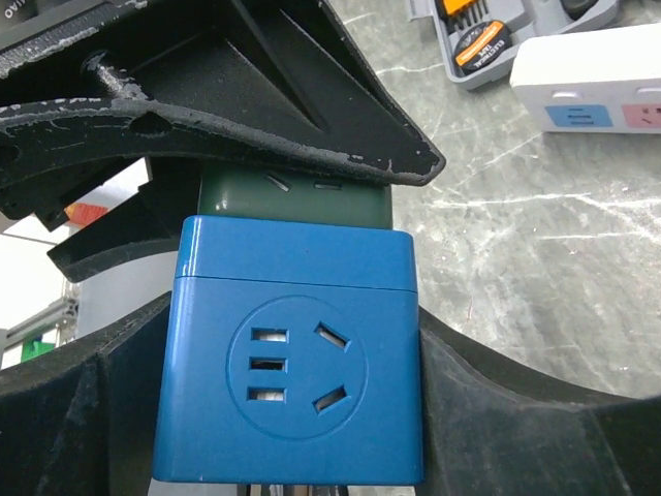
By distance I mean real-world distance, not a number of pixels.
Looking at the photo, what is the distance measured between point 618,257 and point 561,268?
3.2cm

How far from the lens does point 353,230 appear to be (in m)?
0.113

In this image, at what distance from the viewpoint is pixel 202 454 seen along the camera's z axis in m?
0.092

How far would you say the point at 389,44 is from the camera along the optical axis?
453mm

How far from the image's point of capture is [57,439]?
0.229ft

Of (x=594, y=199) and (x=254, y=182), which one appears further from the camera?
(x=594, y=199)

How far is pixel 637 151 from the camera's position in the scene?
0.299m

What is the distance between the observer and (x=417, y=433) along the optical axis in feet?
0.329

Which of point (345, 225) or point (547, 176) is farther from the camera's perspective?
point (547, 176)

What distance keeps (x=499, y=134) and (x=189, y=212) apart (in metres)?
0.272

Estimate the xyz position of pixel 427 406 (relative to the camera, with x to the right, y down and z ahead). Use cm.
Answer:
(2.1, 3.5, 10.1)

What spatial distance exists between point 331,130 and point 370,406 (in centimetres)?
7.1

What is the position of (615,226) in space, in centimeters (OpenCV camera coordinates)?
(18.1, -1.4, 29.6)

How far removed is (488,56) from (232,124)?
319 millimetres

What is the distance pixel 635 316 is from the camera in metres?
0.277

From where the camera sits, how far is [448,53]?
0.383m

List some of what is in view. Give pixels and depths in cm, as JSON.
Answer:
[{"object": "blue plastic cube plug", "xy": [289, 310], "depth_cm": 10.4}]
